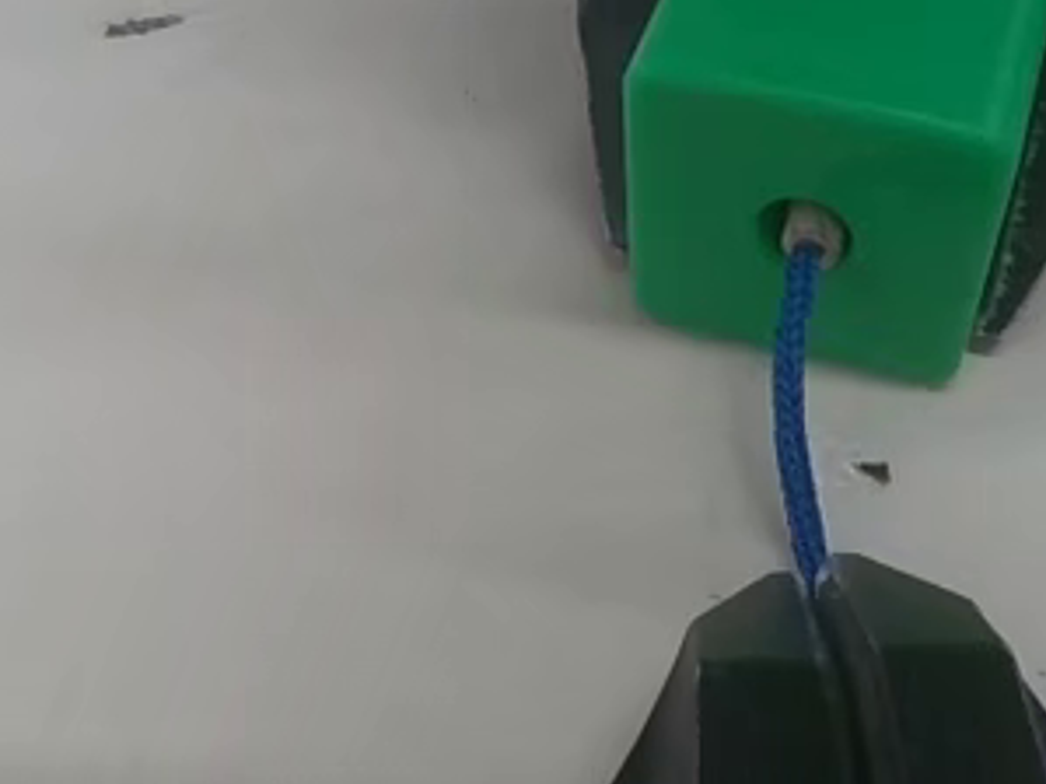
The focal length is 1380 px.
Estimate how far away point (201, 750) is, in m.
0.102
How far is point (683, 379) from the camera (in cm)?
12.1
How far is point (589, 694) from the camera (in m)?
0.104
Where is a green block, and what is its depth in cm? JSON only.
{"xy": [851, 22], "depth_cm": 10.5}
